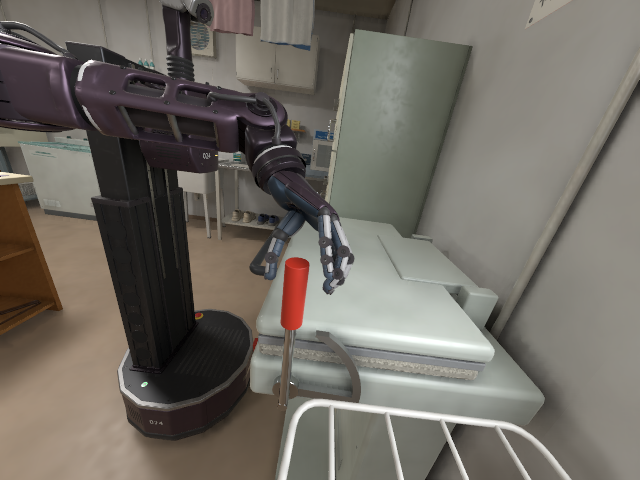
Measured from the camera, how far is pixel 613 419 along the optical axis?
297 mm

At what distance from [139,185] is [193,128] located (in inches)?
22.55

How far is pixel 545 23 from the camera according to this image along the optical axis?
1.560 ft

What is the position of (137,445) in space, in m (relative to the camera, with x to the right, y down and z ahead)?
(-0.700, 0.788, 0.875)

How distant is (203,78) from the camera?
8.410ft

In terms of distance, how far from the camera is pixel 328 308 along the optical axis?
0.356m

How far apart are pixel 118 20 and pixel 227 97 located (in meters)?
3.646

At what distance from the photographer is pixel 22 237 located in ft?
4.046

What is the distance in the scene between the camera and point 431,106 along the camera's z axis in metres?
0.794

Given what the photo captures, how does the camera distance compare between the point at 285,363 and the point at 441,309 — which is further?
the point at 441,309

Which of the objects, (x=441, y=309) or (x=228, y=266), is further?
(x=228, y=266)

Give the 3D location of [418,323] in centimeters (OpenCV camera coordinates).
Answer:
(15.1, 12.8, 35.0)

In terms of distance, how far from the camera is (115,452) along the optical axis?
2.785ft

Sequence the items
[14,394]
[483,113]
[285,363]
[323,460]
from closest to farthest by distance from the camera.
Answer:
[285,363]
[483,113]
[323,460]
[14,394]

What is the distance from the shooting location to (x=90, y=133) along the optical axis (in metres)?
0.594

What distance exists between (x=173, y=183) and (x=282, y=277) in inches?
27.02

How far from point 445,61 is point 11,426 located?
6.780ft

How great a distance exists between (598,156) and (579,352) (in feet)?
0.985

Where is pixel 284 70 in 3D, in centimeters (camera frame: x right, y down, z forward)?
(-35.4, -169.2, 227.7)

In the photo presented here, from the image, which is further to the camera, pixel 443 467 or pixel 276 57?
pixel 276 57

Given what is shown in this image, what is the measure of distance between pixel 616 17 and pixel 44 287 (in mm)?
2399

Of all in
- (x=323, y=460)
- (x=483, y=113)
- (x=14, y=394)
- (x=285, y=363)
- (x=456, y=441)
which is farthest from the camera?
(x=14, y=394)

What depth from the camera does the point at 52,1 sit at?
236.1cm
